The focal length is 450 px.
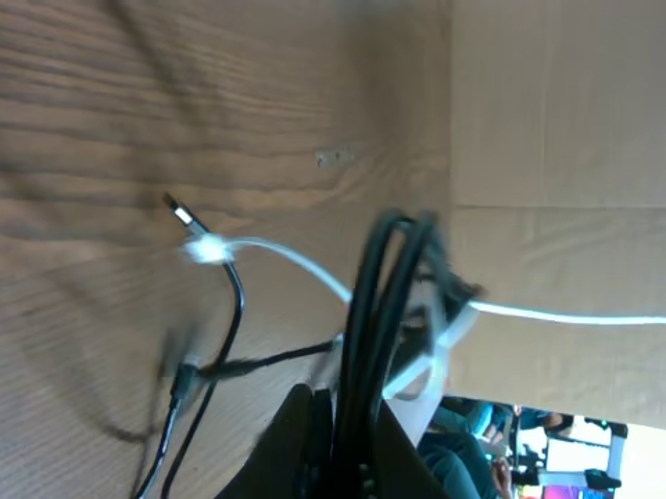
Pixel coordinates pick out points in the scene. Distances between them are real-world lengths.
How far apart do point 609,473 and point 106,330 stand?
241.2 cm

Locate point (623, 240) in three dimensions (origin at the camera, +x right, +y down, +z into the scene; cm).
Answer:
(50.7, -1.6, 77.8)

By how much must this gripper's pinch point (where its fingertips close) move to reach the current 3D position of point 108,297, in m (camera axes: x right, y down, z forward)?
(-0.113, -0.010, 0.133)

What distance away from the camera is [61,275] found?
0.674 feet

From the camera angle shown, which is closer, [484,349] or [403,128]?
[403,128]

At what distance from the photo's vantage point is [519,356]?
0.90 m

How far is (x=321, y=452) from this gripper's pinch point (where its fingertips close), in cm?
2.1

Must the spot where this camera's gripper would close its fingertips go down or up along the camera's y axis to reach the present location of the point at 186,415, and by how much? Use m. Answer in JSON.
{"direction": "down", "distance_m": 0.069}

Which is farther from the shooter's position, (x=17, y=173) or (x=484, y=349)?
(x=484, y=349)

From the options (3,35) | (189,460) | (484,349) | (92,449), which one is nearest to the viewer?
(3,35)

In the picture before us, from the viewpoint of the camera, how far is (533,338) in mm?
881

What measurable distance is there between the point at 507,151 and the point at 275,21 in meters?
0.61

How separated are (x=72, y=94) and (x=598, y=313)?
88.4 cm

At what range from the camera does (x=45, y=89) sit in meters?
0.19

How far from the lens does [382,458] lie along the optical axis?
0.07m

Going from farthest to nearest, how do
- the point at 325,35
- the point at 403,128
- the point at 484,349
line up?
1. the point at 484,349
2. the point at 403,128
3. the point at 325,35

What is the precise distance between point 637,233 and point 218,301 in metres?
0.76

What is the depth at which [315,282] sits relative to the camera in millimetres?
422

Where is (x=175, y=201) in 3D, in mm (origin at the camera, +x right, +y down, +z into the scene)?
(-92, -28, 263)

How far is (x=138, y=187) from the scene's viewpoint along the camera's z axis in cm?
24.0

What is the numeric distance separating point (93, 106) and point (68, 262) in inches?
2.97

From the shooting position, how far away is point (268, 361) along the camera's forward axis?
35.8 cm

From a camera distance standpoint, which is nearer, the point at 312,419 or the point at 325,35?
the point at 312,419

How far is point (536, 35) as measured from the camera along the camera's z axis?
773 millimetres

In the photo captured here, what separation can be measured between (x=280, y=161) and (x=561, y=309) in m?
0.70

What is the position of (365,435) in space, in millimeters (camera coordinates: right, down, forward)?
(5, 30, 73)

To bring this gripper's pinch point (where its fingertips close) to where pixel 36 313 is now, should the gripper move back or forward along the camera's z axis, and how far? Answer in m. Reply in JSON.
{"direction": "forward", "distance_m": 0.101}
